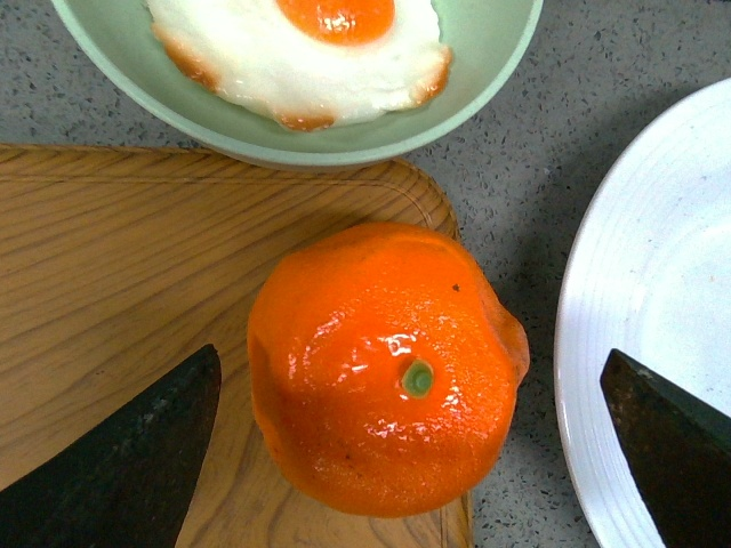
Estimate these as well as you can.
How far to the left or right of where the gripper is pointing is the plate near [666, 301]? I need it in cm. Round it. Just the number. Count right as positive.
+11

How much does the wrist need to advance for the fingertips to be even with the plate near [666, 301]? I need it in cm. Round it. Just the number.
8

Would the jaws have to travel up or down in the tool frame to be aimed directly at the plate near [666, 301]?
down

